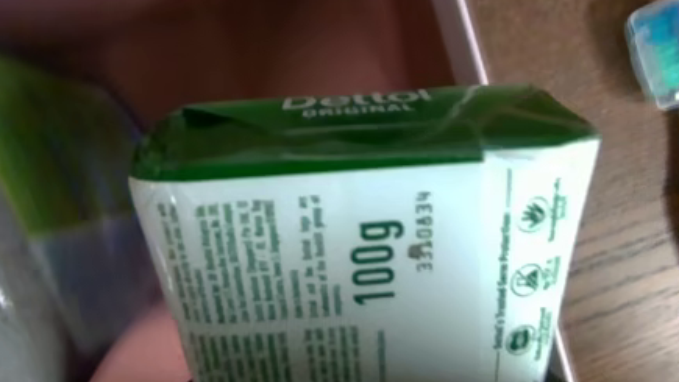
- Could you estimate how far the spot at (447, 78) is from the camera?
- 0.178 meters
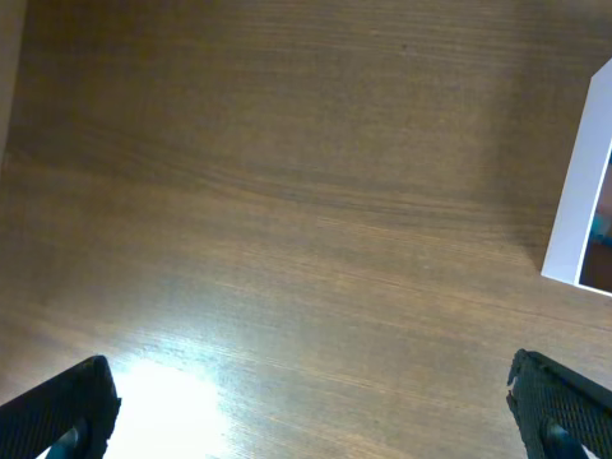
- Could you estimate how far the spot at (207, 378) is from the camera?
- 0.483 meters
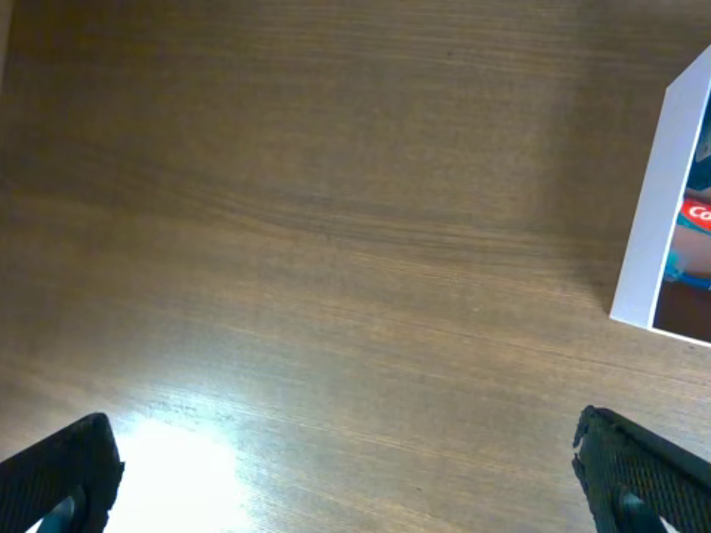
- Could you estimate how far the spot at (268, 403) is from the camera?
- 0.467 meters
